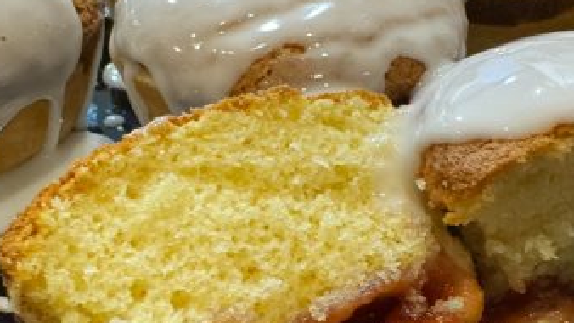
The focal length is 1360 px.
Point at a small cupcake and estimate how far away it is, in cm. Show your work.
Pixel: (284, 19)
Edge pixels: (111, 36), (461, 5)
Span in the image = √((461 - 111)² + (36 - 5)²) = 351 px
Actual span ≈ 6.8 cm
Depth = focal length · actual span / span in the image = 1360 · 6.8 / 351 = 26.3 cm
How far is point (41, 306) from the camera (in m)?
0.21
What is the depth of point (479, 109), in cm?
22.5
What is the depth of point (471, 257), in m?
0.23
